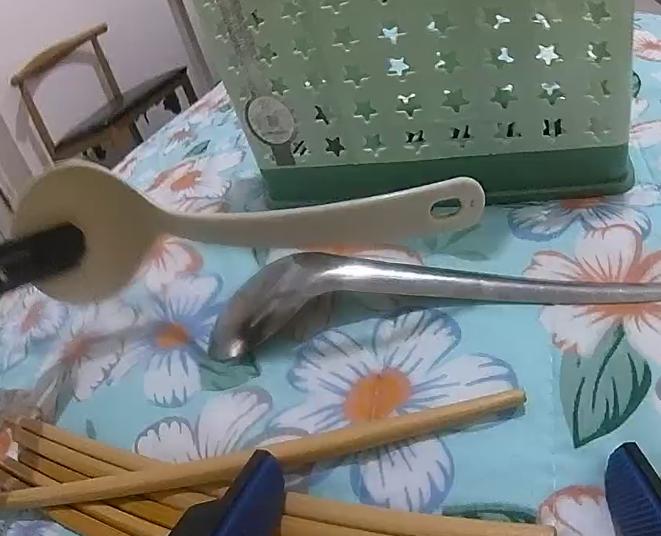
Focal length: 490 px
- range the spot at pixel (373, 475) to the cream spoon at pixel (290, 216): 8.0 centimeters
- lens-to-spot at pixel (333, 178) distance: 22.0 centimeters
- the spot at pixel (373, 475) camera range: 11.6 centimeters
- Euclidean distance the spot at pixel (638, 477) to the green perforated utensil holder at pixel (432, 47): 15.5 centimeters
